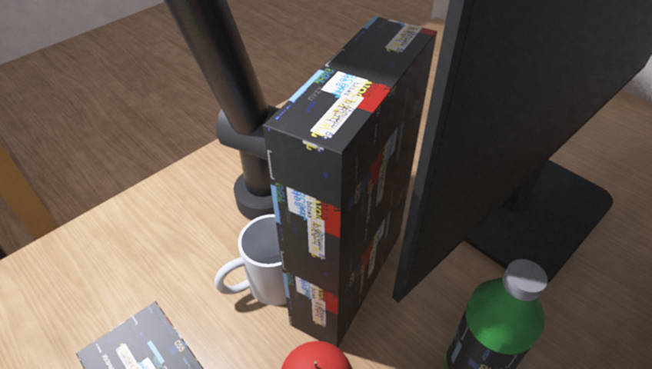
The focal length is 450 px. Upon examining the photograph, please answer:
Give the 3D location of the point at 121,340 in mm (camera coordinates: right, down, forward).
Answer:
(-133, 102, 296)

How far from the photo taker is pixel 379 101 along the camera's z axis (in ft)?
1.077

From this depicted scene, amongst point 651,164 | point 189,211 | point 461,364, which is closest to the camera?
point 461,364

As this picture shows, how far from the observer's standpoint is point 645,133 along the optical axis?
75.5 centimetres

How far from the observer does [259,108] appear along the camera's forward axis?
503mm

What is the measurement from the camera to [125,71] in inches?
100.42

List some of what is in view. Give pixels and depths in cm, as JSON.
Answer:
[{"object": "monitor", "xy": [513, 126], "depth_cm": 38.2}, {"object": "bottle", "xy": [500, 320], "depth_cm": 37.1}, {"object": "mug", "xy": [257, 274], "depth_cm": 49.7}, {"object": "box", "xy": [346, 171], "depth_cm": 31.1}]

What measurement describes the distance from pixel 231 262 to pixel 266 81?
2099 mm

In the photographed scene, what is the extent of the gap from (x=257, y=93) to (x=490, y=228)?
35.2cm

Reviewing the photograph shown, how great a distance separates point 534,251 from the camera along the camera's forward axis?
57.9 cm

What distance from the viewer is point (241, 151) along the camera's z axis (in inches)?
22.22

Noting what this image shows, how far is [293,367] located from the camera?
0.426 m

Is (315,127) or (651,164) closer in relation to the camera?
(315,127)

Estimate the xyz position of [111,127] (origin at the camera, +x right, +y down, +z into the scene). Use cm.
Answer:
(-104.7, -27.9, 221.1)

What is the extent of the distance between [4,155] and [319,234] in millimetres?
1461

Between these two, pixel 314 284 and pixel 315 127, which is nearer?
pixel 315 127

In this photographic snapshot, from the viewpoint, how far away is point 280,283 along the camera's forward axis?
0.508 meters

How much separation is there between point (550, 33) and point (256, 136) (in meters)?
0.317
